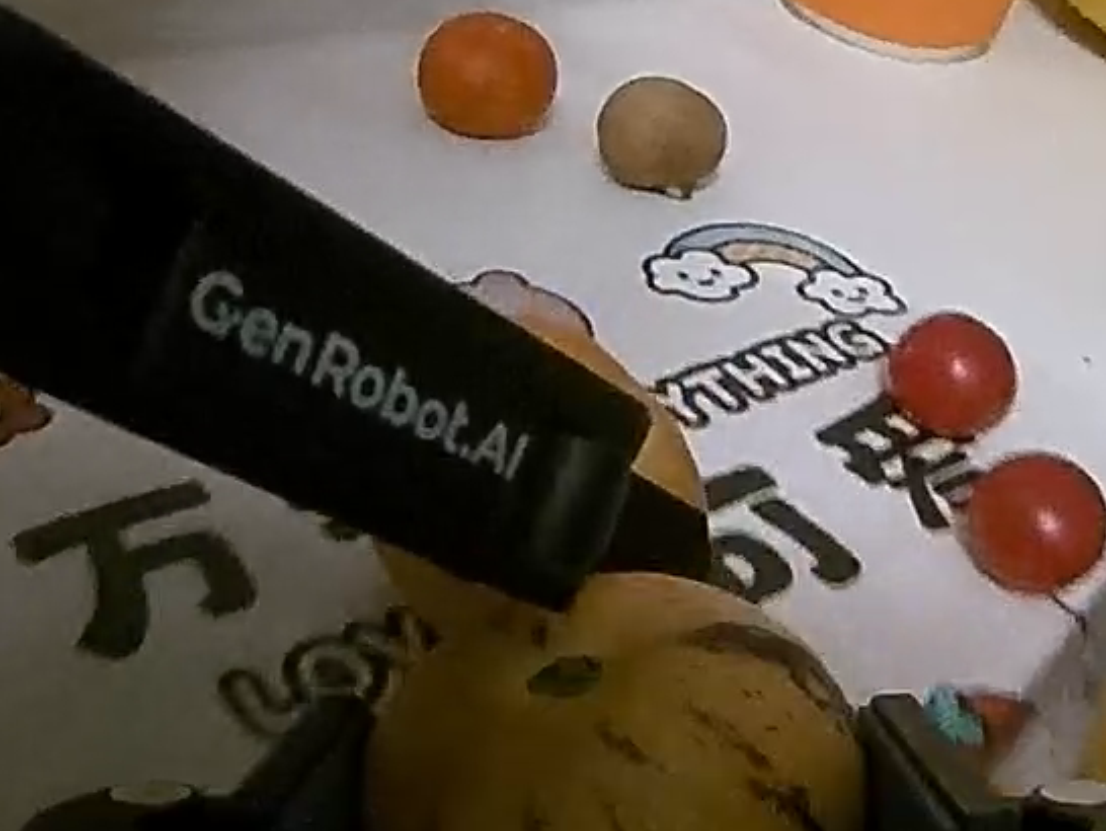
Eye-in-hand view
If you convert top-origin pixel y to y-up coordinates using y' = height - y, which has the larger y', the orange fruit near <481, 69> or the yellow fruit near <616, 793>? the orange fruit
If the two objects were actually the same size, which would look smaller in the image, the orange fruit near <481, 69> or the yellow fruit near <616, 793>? the orange fruit
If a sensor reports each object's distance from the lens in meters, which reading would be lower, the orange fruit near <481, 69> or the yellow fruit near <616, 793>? the yellow fruit
